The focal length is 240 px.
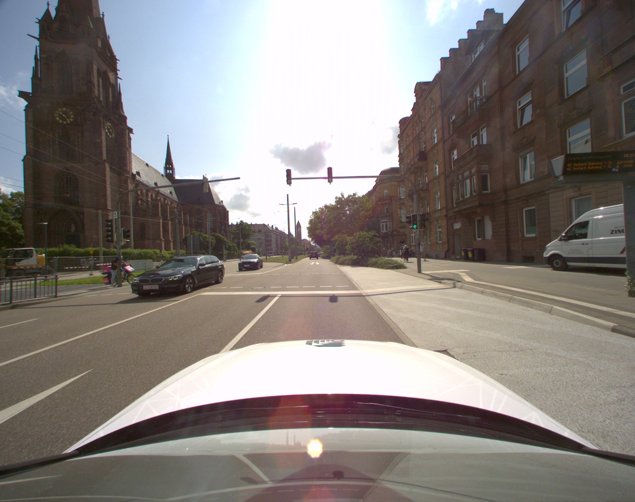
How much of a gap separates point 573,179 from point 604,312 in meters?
3.01

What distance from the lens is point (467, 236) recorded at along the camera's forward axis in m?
21.1

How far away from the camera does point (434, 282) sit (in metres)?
9.19

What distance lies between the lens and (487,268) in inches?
505

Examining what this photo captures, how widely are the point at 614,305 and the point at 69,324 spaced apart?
11.6m

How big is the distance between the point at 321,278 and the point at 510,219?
1404 cm

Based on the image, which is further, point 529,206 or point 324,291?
point 529,206

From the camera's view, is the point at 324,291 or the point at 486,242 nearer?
the point at 324,291

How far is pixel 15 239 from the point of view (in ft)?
176

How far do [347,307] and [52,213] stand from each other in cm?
6464

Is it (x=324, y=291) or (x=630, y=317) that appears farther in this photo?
(x=324, y=291)

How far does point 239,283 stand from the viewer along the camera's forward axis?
1164 centimetres

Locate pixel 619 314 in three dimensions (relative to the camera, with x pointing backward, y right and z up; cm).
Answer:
(-410, 514, -110)

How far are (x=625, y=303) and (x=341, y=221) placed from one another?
51649mm

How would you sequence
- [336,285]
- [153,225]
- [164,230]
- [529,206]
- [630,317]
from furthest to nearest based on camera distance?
[164,230], [153,225], [529,206], [336,285], [630,317]

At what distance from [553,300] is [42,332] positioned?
36.0 ft

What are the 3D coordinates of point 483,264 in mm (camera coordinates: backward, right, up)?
(-15761, 10695, -971)

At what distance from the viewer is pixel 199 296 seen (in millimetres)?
8236

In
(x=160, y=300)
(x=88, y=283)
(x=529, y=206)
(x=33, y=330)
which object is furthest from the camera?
(x=88, y=283)

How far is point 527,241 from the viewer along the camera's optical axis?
15.3 m

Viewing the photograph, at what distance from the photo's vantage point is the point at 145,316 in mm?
5714

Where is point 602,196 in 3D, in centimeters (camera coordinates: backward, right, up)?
(-1102, 1301, 245)

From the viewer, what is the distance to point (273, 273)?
16649 millimetres
